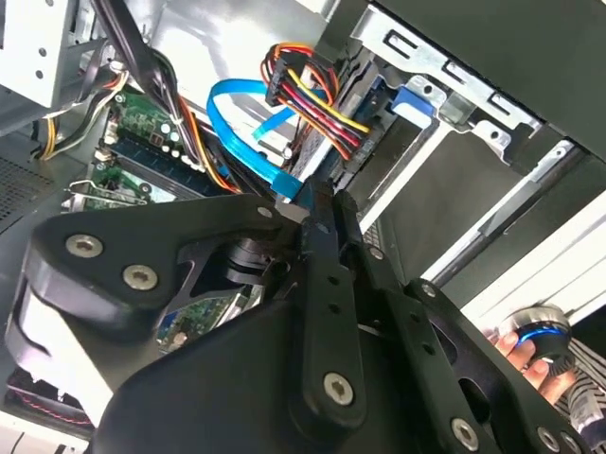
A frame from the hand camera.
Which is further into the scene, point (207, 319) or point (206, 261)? point (207, 319)
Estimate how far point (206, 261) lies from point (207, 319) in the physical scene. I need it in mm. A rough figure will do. about 351mm
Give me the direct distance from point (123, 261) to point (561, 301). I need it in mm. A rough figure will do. about 473mm
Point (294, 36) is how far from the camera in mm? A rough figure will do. about 288mm
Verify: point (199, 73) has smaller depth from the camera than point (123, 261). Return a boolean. false
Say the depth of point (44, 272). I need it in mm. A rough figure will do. about 67mm
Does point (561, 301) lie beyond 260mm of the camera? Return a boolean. true
